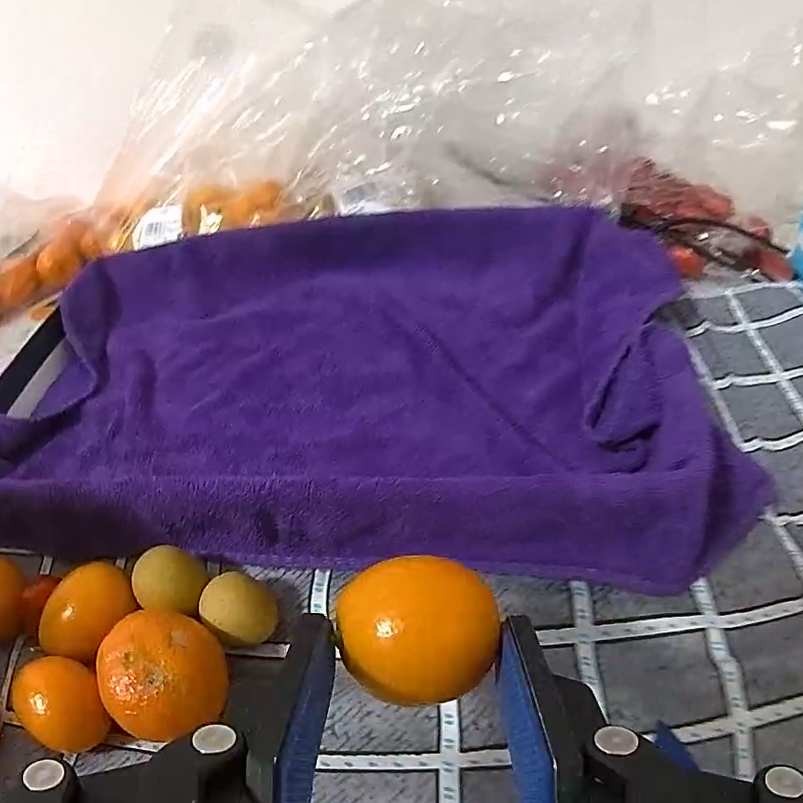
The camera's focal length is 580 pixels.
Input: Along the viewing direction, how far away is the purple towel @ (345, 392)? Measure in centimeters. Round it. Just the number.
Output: 25
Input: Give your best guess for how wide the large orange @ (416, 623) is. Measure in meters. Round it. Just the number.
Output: 0.03
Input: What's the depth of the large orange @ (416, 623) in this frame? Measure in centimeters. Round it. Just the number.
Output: 11
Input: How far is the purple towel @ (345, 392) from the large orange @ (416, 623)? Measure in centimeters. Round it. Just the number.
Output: 16
